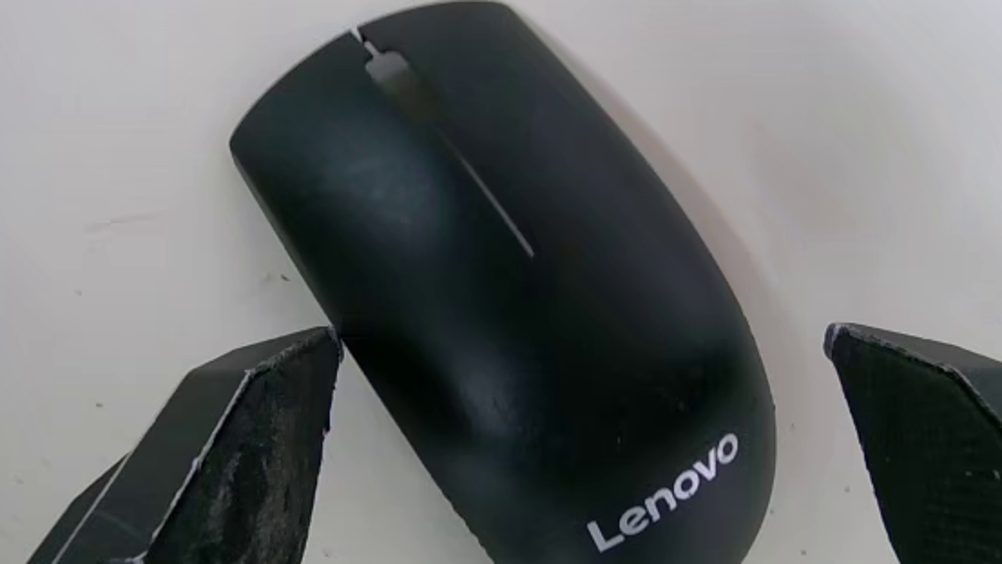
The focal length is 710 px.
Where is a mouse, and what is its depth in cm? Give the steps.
Location: (529, 301)
Edges: (387, 407), (681, 211)
Apparent size = sqrt((681 - 387)^2 + (407 - 211)^2) = 353 px
Actual size ≈ 5.4 cm
Depth = focal length * actual size / apparent size = 710 * 5.4 / 353 = 10.9 cm
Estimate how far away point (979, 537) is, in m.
0.07
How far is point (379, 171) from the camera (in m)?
0.10
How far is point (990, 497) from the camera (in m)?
0.07
